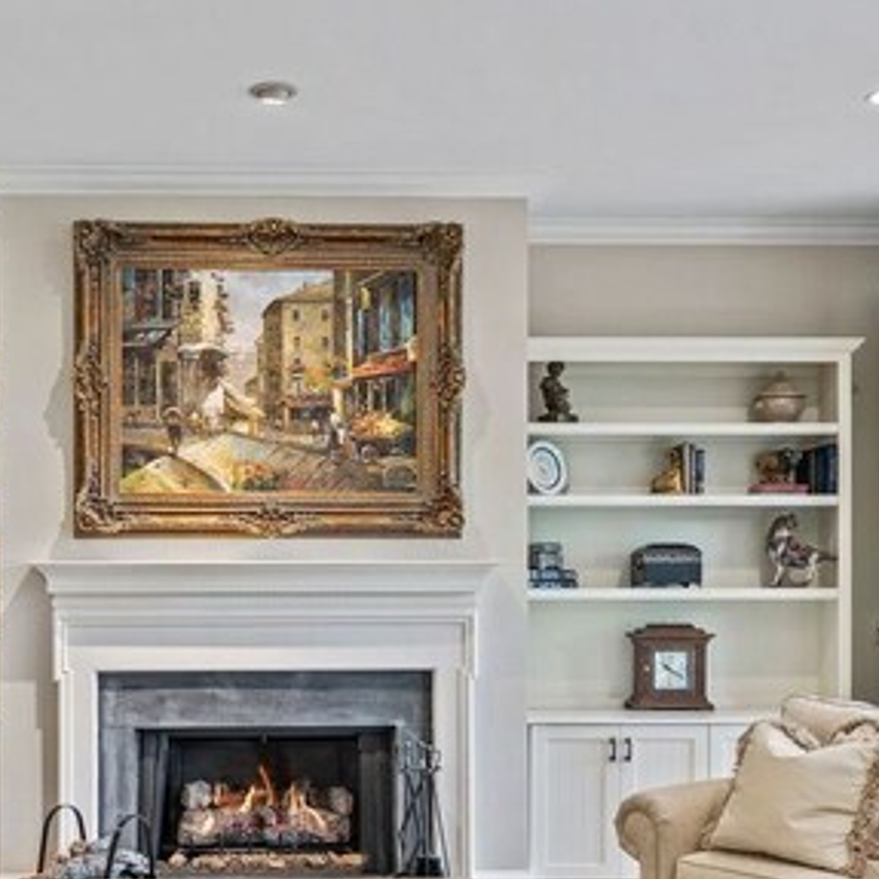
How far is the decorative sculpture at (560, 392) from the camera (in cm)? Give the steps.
Opposite edges: (558, 360), (558, 423)
True span ~ 26.3 cm
Apparent span = 423 - 360 = 63 px
Focal length ~ 1310 px
Depth = focal length * true span / apparent span = 1310 * 26.3 / 63 = 546.9 cm
